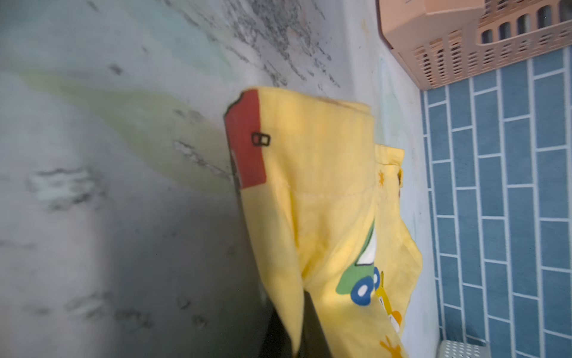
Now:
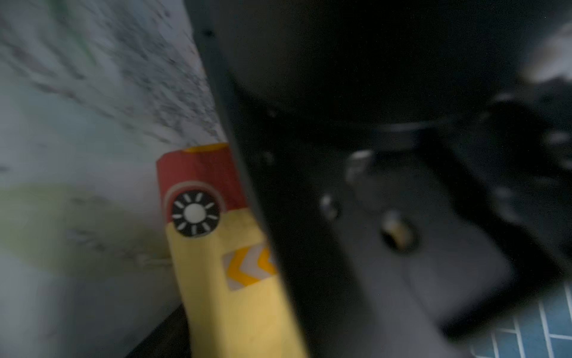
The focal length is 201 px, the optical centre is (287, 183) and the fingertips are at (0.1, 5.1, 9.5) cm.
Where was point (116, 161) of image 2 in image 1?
[207, 78]
